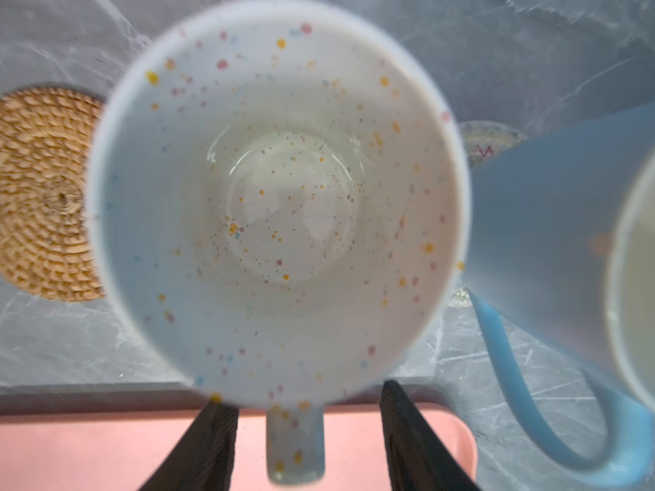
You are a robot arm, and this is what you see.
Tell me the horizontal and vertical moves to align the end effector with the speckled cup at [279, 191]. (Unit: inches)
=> 0.6 left / 1.7 up
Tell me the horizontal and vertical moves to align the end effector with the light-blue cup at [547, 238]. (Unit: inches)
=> 2.6 right / 2.1 up
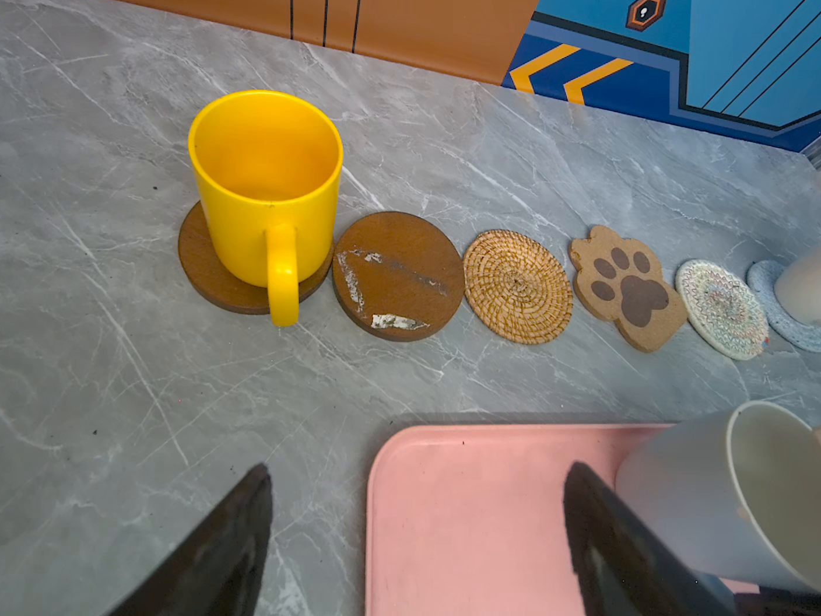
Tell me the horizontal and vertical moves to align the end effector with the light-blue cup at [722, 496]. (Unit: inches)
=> 6.1 right / 3.9 down
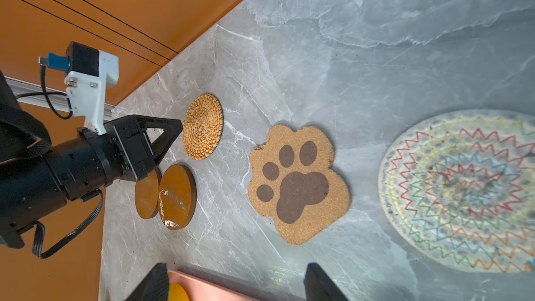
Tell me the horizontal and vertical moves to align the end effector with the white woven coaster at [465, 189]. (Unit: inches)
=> 6.3 right / 0.0 up
